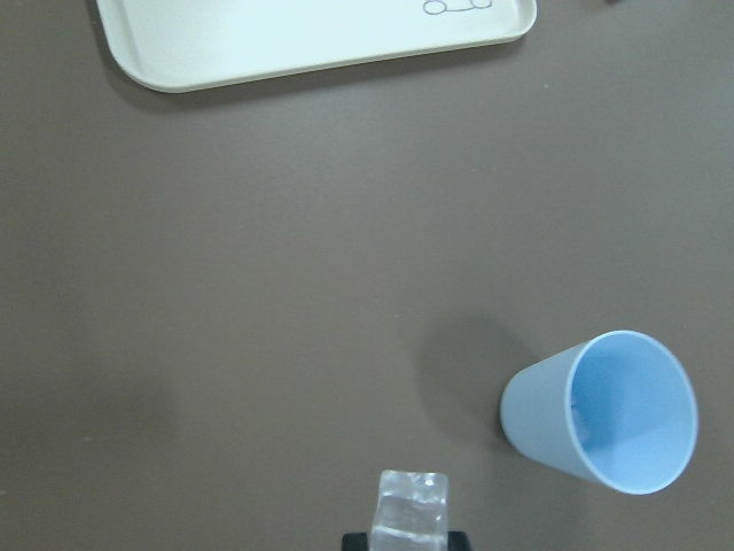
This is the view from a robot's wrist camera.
Distance of the spot at <570, 309> from the lens? [metres]
Answer:
It's about 0.373m away.
How far away from the viewer does the spot at <539, 202> sit? [metres]
Answer:
Estimated at 0.388m.
what depth is the spot at <587, 301> at
[metres]
Answer:
I'd say 0.379m.
